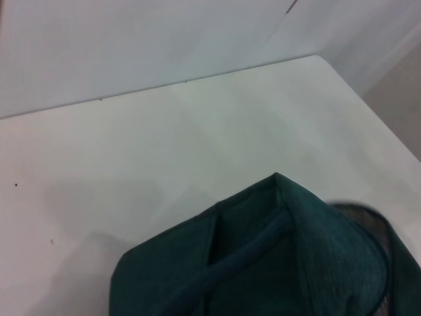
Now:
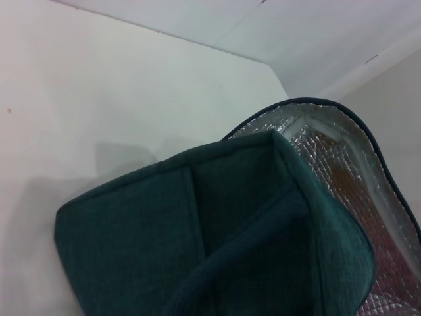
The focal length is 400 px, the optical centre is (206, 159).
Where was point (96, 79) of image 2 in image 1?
[129, 168]
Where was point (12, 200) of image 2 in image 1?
out of view
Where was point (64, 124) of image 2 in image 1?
[104, 233]
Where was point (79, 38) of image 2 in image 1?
[106, 131]
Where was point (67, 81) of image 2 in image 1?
[101, 185]
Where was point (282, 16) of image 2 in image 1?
[315, 14]
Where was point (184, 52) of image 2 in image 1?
[217, 90]
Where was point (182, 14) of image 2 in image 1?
[204, 59]
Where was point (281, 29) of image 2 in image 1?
[320, 23]
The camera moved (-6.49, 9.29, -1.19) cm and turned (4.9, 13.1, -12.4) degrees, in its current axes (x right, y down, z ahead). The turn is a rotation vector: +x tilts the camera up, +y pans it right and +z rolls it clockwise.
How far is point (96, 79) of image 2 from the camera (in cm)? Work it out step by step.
Match in image 1: (129, 168)
Lens distortion: small
Corrected for the turn = (129, 168) rotated by (-4.9, -13.1, 12.4) degrees = (24, 176)
Shift in y = 176 − 79 = 97 px
Pixels from centre = 176 − 159 = 17 px
Depth = (focal length × move down − pixels from centre × move ahead) / shift = (400 × 9.29 − 17 × (-1.19)) / 97 = (3716 − (-20.23)) / 97 = 3736.23 / 97 = 38.5 cm
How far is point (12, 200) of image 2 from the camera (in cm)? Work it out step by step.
Match in image 1: out of view, so can't triangulate
Depth ≈ 26.1 cm
